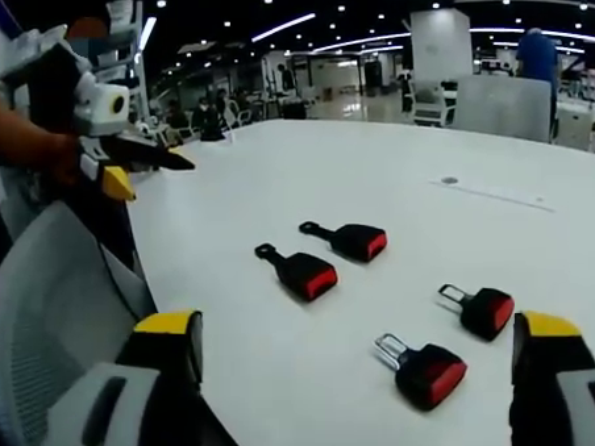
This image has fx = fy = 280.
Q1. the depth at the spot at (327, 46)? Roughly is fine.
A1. I'd say 559 cm.

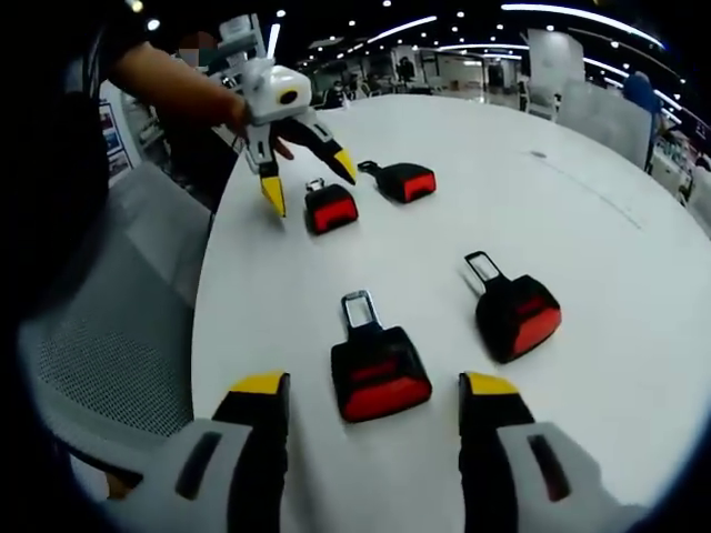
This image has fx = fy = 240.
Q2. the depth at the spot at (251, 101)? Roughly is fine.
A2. I'd say 19 cm.

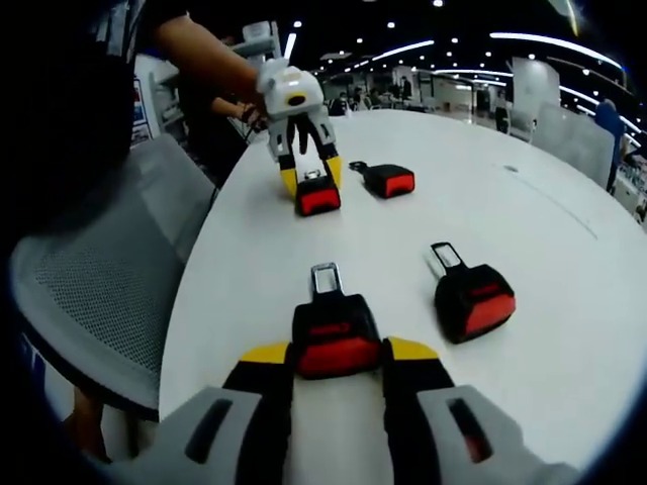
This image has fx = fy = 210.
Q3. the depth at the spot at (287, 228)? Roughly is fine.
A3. I'd say 24 cm.

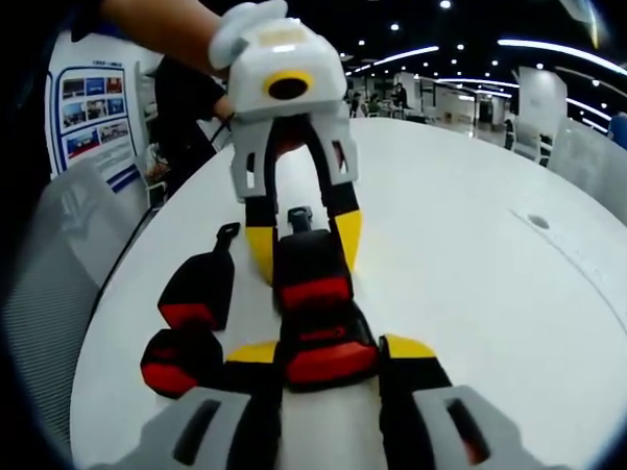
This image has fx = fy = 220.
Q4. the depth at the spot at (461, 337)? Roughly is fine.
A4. I'd say 11 cm.

